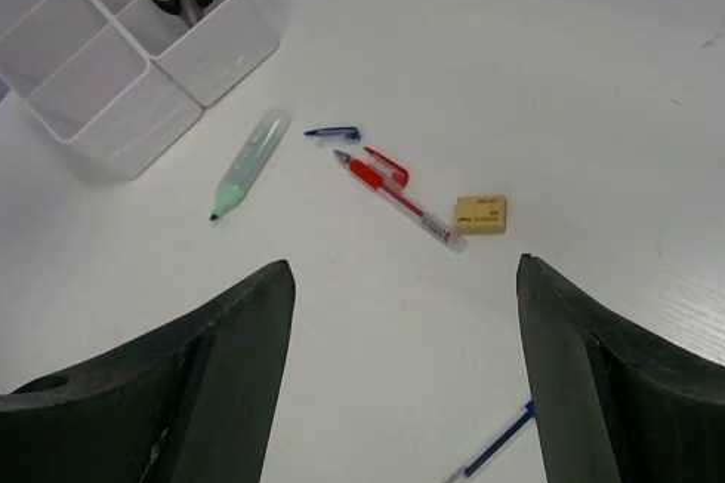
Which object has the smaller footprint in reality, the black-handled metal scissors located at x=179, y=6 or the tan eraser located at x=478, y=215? tan eraser
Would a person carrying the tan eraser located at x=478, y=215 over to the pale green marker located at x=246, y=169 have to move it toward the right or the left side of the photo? left
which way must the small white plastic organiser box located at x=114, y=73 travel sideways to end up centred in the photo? right
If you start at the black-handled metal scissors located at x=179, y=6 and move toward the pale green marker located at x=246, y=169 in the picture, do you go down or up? down
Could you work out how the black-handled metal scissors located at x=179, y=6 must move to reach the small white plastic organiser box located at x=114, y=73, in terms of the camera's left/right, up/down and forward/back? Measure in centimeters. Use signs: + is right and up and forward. [-5.6, -5.4, +0.4]
